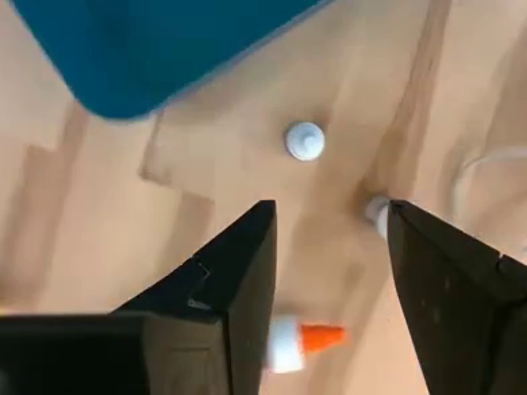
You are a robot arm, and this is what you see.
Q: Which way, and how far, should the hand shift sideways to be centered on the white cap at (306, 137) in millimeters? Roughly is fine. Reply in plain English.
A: 7 mm left, approximately.
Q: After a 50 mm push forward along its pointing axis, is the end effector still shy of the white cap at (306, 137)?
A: Yes
